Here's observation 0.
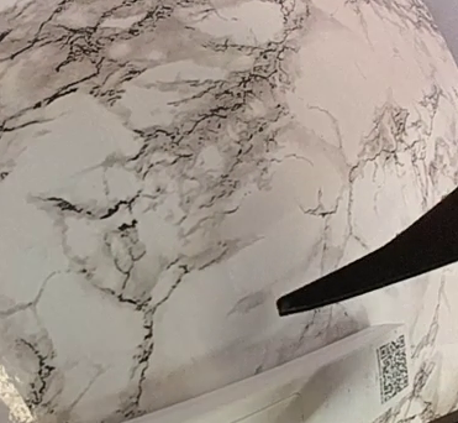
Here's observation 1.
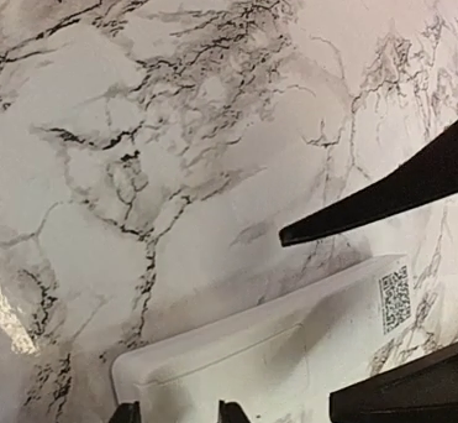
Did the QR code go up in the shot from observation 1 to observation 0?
no

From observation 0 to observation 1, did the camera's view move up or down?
down

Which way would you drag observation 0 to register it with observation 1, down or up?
up

